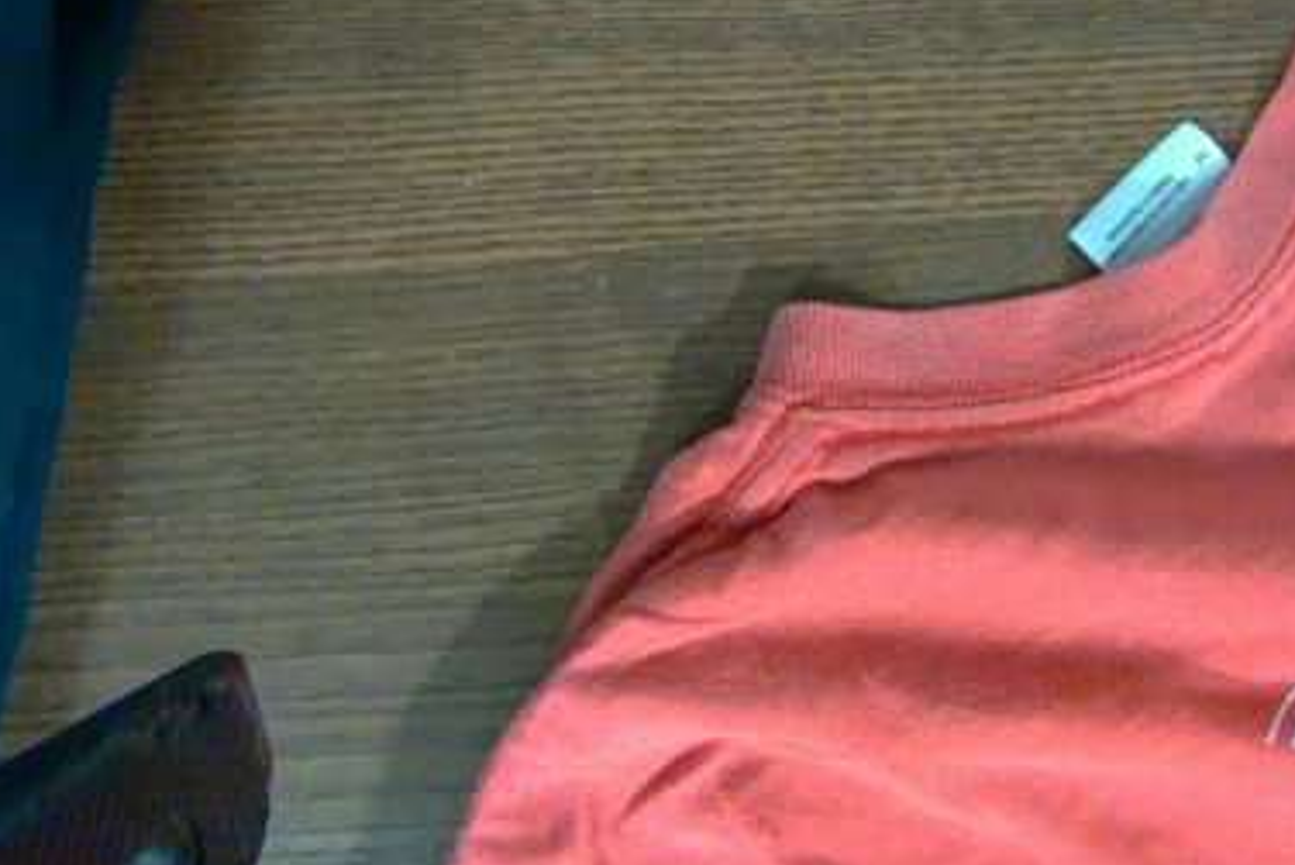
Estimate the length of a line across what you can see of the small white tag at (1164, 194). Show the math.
True span: about 3.3 cm
Opposite edges: (1095, 265), (1214, 145)
Span in pixels = sqrt((1214 - 1095)^2 + (265 - 145)^2) = 169 px
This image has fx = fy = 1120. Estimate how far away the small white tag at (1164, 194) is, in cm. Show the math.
Distance = focal length * true span / span in pixels = 1120 * 3.3 / 169 = 21.9 cm
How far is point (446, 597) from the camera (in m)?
0.204
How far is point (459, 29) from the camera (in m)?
0.209
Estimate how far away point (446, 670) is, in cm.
20.3
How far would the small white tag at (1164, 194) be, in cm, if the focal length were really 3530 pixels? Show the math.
Distance = focal length * true span / span in pixels = 3530 * 3.3 / 169 = 68.9 cm
